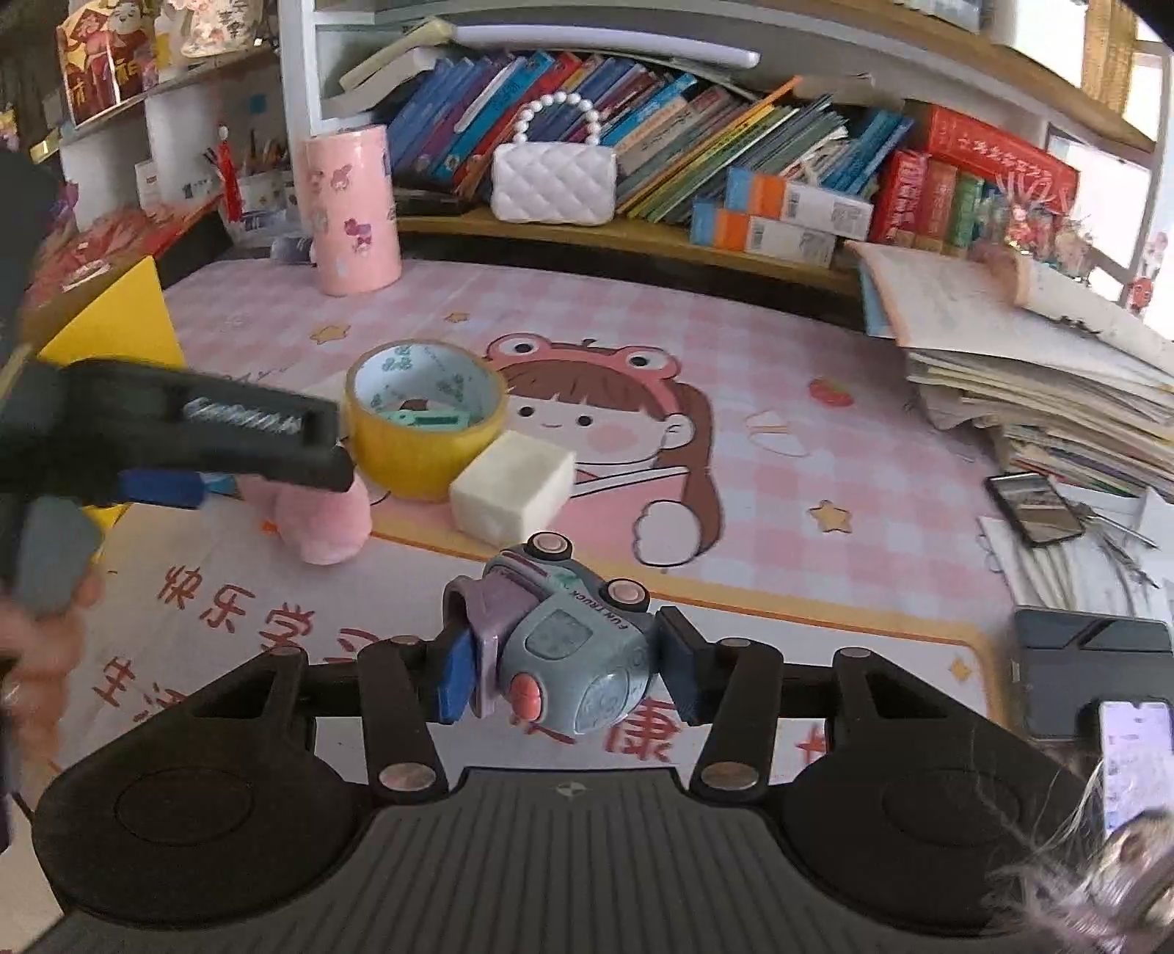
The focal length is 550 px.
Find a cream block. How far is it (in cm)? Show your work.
Position in the image: (513, 483)
Edges: (477, 539), (545, 439)
Span in pixels = √((545 - 477)² + (539 - 439)²) = 121 px
True span ≈ 5.9 cm
Depth = focal length · true span / span in pixels = 550 · 5.9 / 121 = 26.8 cm
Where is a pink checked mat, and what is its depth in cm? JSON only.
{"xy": [771, 382], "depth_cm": 38.2}
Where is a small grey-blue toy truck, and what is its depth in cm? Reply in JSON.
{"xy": [565, 646], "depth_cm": 11.8}
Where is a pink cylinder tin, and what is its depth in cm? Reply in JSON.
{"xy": [348, 209], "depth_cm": 43.0}
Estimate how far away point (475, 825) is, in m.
0.05
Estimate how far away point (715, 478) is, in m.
0.30
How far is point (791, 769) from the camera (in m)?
0.18
